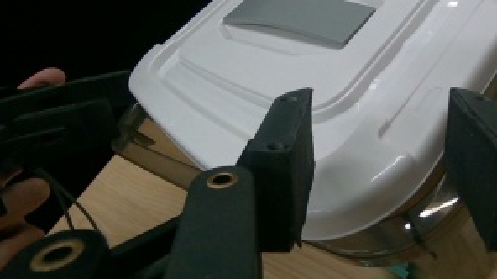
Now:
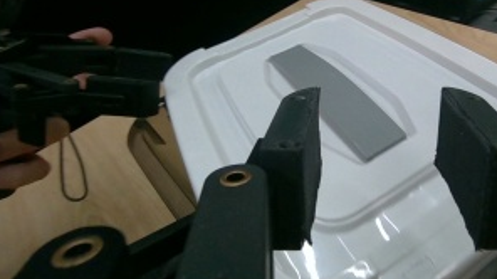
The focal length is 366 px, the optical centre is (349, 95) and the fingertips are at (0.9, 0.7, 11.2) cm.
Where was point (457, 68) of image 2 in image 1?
out of view
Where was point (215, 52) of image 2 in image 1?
[171, 41]
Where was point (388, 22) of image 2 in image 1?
out of view
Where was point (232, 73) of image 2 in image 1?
[193, 48]
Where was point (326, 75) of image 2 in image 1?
[282, 2]
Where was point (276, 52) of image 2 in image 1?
[228, 13]
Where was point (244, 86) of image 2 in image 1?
[210, 55]
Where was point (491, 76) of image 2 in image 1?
out of view
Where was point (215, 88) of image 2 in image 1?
[182, 68]
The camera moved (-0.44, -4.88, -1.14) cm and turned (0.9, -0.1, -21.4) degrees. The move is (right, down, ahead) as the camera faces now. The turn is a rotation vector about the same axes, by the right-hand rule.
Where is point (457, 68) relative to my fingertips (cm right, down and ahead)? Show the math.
Same point in image 1: out of view, so can't triangulate
Depth by eye ≈ 22.2 cm
Right of the camera = (x - centre x) × depth / focal length = (457 - 349) × 22.2 / 366 = 6.6 cm
Down from the camera = (y - centre y) × depth / focal length = (68 - 95) × 22.2 / 366 = -1.6 cm
Offset = (right, down, depth) - fingertips = (6.6, -1.6, 22.2) - (0.9, 0.7, 11.2) = (5.7, -2.3, 11.0) cm
Would the fingertips close on that exact spot? no
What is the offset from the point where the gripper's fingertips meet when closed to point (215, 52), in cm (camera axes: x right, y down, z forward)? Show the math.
Same point in image 1: (171, 41)
Lens distortion: small
With the camera's turn undone = (171, 41) rotated by (-0.9, 0.1, 21.4) degrees = (203, -14)
Disparity in y = -14 - 52 = -66 px
Pixels from centre = -14 - 95 = -109 px
Depth = (focal length × move down - pixels from centre × move ahead) / disparity = (366 × (-4.88) - (-109) × (-1.14)) / (-66) = (-1786.08 - 124.26) / (-66) = -1910.34 / (-66) = 28.9 cm
Right of the camera = (x - centre x) × depth / focal length = (215 - 349) × 28.9 / 366 = -10.6 cm
Down from the camera = (y - centre y) × depth / focal length = (52 - 95) × 28.9 / 366 = -3.4 cm
Offset = (right, down, depth) - fingertips = (-10.6, -3.4, 28.9) - (0.9, 0.7, 11.2) = (-11.5, -4.1, 17.7) cm
Would the fingertips close on that exact spot? no
